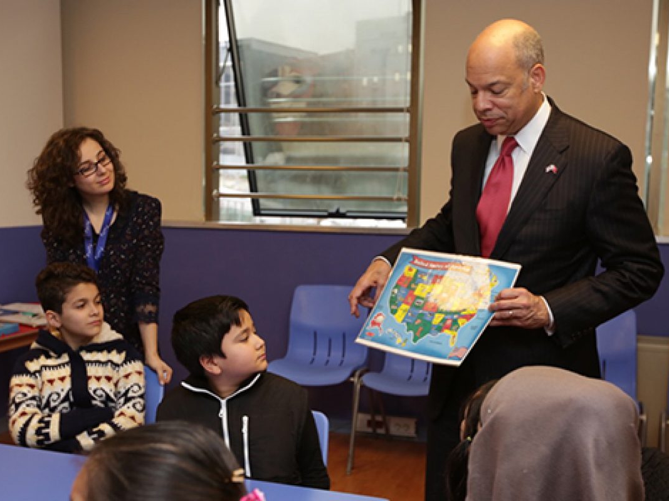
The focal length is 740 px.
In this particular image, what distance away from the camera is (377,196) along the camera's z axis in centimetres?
438

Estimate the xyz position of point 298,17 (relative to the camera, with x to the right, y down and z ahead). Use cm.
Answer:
(-22, -145, 462)

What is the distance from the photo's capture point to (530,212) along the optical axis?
1903 mm

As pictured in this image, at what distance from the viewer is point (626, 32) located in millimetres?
3783

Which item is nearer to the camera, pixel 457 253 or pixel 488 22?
pixel 457 253

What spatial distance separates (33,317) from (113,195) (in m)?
1.54

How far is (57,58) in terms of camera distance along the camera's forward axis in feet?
15.7

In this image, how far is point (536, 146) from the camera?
6.38 ft

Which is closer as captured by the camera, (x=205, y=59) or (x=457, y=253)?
(x=457, y=253)

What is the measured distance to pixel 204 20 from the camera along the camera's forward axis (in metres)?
4.53

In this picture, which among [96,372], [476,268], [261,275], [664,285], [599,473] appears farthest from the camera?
[261,275]

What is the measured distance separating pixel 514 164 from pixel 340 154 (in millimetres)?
2754

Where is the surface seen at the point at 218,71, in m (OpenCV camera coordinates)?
(-0.72, -1.11, 4.63)

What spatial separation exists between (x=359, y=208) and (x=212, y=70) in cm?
124

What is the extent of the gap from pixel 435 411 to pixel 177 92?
125 inches

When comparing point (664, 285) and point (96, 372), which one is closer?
point (96, 372)

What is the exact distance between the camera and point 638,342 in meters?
3.77

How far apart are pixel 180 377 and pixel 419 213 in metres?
1.84

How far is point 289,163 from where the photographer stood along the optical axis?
4.85m

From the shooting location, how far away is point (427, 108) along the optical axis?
417 centimetres

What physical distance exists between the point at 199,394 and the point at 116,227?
876 millimetres

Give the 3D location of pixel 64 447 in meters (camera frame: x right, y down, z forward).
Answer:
(-0.80, 0.58, 2.20)

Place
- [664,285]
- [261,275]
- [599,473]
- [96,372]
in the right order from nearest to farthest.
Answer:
[599,473] < [96,372] < [664,285] < [261,275]
